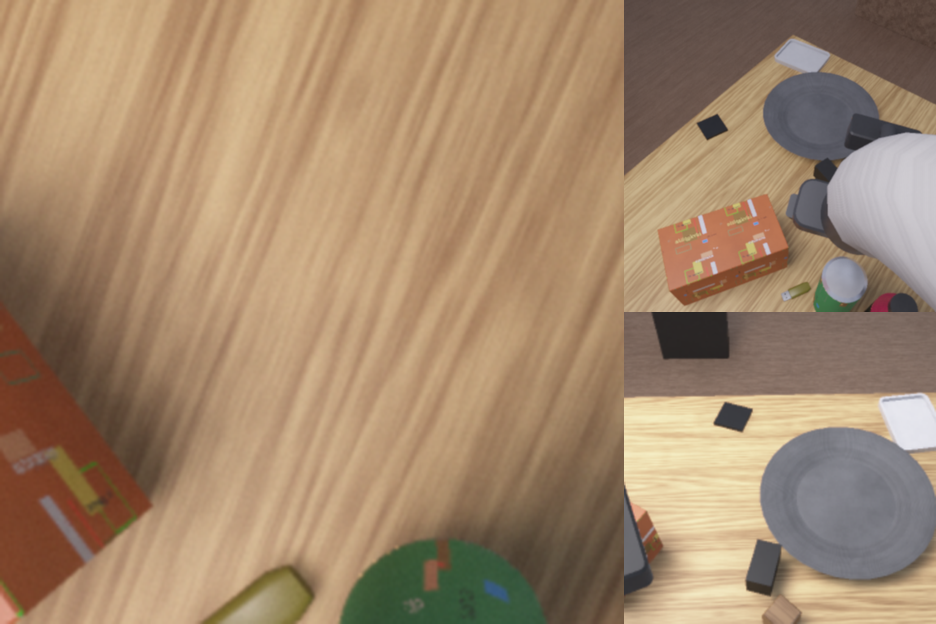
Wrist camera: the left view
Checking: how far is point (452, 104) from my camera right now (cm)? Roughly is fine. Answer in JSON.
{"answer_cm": 26}
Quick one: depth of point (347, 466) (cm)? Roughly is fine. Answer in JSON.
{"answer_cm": 27}
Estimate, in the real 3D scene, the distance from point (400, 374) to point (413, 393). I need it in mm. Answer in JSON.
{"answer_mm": 6}
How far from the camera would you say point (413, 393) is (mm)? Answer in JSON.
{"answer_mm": 265}
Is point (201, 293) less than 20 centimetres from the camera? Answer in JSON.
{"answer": false}
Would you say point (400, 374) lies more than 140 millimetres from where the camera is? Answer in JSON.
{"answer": true}
